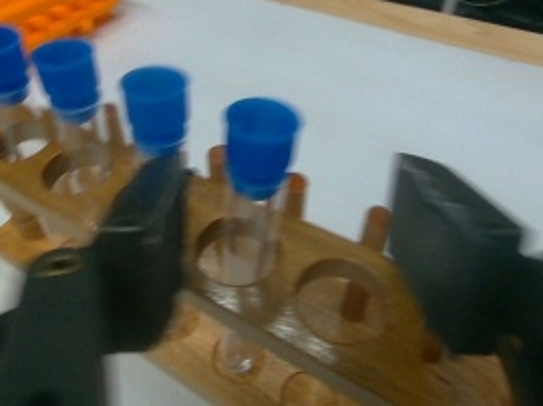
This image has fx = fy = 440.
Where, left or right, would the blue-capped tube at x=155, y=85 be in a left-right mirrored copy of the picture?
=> right
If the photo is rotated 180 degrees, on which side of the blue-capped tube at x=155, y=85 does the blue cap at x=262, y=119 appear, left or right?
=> left
